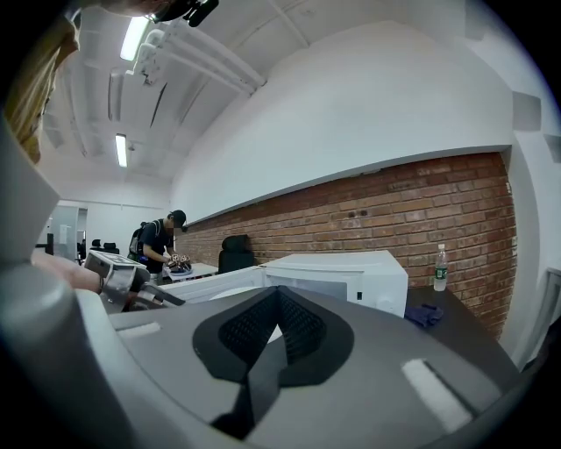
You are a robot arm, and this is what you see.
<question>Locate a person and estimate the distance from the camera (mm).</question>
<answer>(163, 241), 1277 mm</answer>
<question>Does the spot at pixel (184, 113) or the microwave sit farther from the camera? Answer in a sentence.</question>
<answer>Of the two, the spot at pixel (184, 113) and the microwave, the farther is the spot at pixel (184, 113).</answer>
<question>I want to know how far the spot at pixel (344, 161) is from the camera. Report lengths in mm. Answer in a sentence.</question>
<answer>The estimated depth of the spot at pixel (344, 161) from the camera is 641 mm.</answer>
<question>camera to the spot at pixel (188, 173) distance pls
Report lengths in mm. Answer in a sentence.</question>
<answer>The image puts the spot at pixel (188, 173) at a depth of 2349 mm.</answer>
